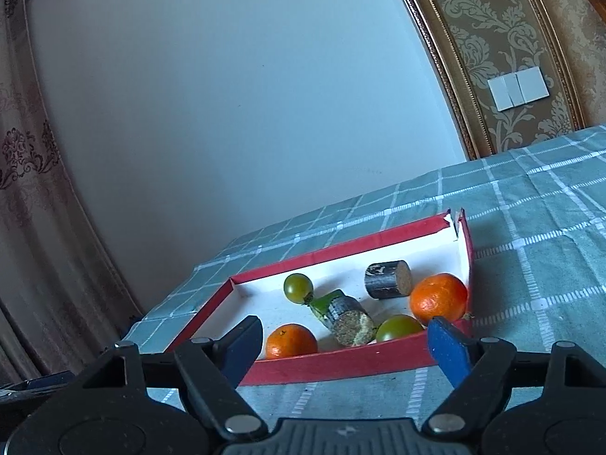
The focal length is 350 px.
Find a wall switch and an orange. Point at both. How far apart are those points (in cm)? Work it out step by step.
Wall switch: at (533, 87), depth ≈ 78.2 cm
Orange: at (440, 295), depth ≈ 24.2 cm
Offset across the image ≈ 63.6 cm
Depth offset = 78.2 − 24.2 = 54.0 cm
Total distance = √(offset across the image² + depth offset²) = √(63.6² + 54.0²) = 83.4 cm
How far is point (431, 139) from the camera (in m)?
0.910
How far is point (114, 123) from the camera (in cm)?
92.7
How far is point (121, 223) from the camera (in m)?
1.030
